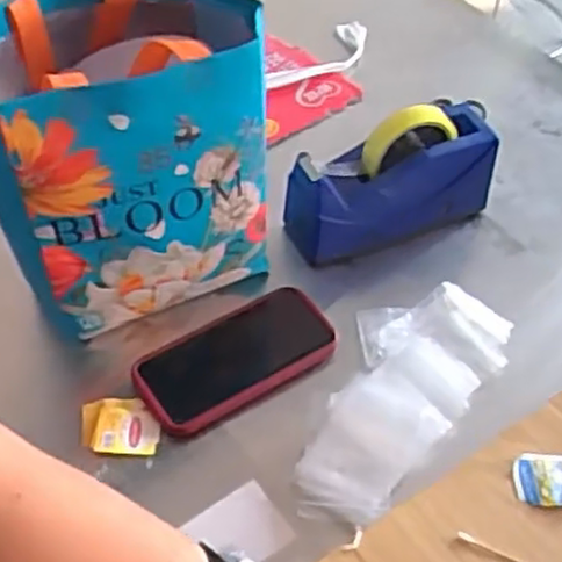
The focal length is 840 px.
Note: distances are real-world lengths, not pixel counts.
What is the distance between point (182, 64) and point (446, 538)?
382 mm

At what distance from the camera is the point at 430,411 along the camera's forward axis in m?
0.687

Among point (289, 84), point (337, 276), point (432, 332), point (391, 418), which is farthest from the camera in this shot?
point (289, 84)

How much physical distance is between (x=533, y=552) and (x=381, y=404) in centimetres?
17.3

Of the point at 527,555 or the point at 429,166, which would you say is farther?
the point at 429,166

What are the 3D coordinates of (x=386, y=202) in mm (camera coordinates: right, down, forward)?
(100, -75, 798)

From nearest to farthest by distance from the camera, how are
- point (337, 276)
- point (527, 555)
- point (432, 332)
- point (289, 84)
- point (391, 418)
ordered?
point (527, 555), point (391, 418), point (432, 332), point (337, 276), point (289, 84)

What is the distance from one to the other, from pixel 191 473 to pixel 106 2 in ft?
1.305

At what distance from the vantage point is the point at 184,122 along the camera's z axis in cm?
64.1

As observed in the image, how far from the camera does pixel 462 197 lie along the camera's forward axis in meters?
0.845

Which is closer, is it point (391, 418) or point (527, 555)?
point (527, 555)

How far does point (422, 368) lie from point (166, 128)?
291 millimetres

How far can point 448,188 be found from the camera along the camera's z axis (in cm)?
81.6

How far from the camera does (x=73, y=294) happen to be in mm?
716

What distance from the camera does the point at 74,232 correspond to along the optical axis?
677mm

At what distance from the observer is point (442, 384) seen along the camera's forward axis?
71.2cm

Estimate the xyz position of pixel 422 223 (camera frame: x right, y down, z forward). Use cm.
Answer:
(14.2, -5.8, 84.0)

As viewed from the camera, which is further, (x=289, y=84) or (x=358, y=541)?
(x=289, y=84)

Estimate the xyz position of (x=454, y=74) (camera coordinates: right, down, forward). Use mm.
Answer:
(221, -263, 1063)

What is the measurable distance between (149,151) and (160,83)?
59 mm

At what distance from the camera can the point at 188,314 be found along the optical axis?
2.619 feet

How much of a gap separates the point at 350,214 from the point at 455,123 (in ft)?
0.471

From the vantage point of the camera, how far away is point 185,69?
2.013 ft
